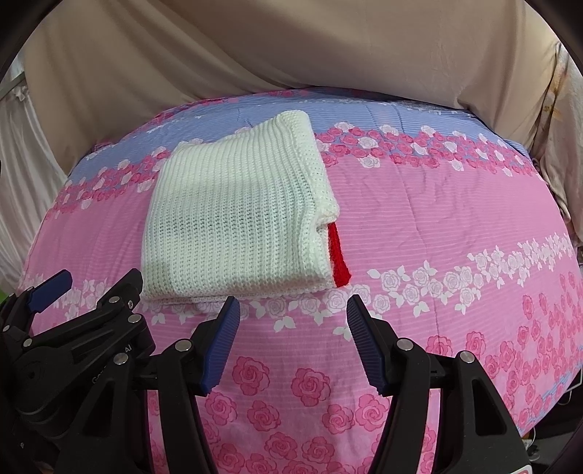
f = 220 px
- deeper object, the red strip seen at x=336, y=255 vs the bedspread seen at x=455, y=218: The bedspread
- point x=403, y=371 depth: 64 mm
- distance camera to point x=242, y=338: 208 mm
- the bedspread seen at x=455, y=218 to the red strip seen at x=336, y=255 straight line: 205 mm
